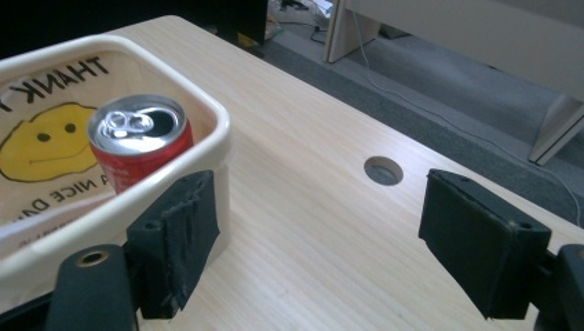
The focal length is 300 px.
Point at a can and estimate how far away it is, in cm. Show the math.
Location: (138, 127)
Opposite edges: (96, 158), (179, 107)
Size in pixels = sqrt((179 - 96)^2 + (158 - 107)^2) = 97 px
True size: about 5.4 cm
Depth = focal length * true size / size in pixels = 300 * 5.4 / 97 = 16.7 cm
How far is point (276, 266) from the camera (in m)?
0.282
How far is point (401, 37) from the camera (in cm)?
214.6
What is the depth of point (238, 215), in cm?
31.5
